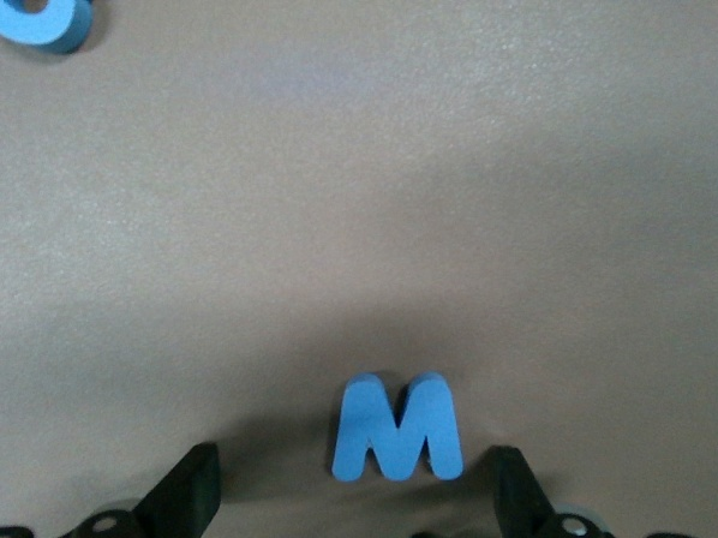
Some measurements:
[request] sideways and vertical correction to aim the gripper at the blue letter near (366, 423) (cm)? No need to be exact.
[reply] Right 0 centimetres, then up 3 centimetres.
